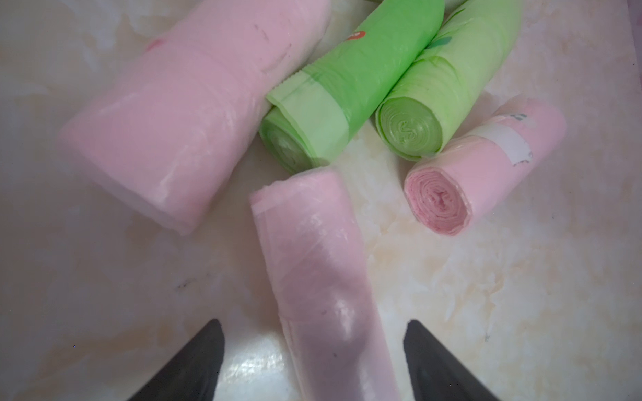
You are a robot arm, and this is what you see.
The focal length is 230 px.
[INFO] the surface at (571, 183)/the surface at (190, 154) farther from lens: The surface at (571, 183)
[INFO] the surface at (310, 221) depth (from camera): 9.7 centimetres
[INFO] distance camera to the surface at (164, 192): 7.8 centimetres
